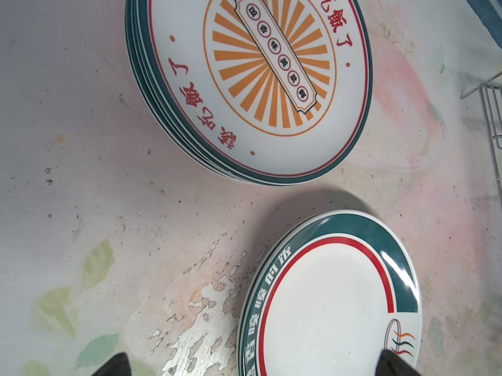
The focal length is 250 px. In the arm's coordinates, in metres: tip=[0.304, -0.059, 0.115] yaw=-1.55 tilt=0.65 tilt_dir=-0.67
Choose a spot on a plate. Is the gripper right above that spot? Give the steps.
Plate: at (334, 301)
Where the gripper would land: (187, 292)
Gap right in the image ≈ 0.142 m
Gap up in the image ≈ -0.024 m
Image right, in the arm's axes = (cos(yaw), sin(yaw)) = (cos(-1.55), sin(-1.55)) = (0.021, -1.000)
Image up, in the arm's axes = (-sin(yaw), cos(yaw)) = (1.000, 0.021)
Move = gap right × image right + gap up × image up = 0.142 × (0.021, -1.000) + (-0.024) × (1.000, 0.021) = (-0.021, -0.143) m
Target = tip + move = (0.304, -0.059) + (-0.021, -0.143) = (0.283, -0.202) m
Length of the move = √((-0.021)² + (-0.143)²) = 0.145 m
Lined up (within 0.02 m)? 0.145 ≥ 0.02, so no
